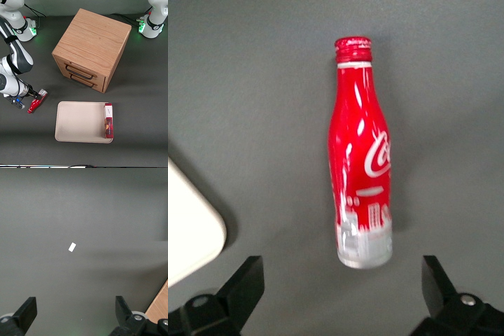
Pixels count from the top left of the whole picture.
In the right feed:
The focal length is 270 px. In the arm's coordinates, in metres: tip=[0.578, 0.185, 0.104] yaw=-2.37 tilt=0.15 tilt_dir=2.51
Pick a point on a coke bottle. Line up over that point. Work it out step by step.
Coke bottle: at (360, 153)
Spot straight below the gripper: (342, 217)
Offset right in the picture ≈ 0.015 m
Offset up in the picture ≈ 0.051 m
Picture right, in the arm's axes = (cos(yaw), sin(yaw)) = (cos(-2.37), sin(-2.37)) = (-0.717, -0.697)
Picture up, in the arm's axes = (-sin(yaw), cos(yaw)) = (0.697, -0.717)
Move = offset right × picture right + offset up × picture up = 0.015 × (-0.717, -0.697) + 0.051 × (0.697, -0.717) = (0.025, -0.047) m
New position = tip + move = (0.578, 0.185) + (0.025, -0.047) = (0.603, 0.138) m
Length of the move = √(0.025² + (-0.047)²) = 0.053 m
Lined up before moving (within 0.02 m)? 0.053 ≥ 0.02, so no
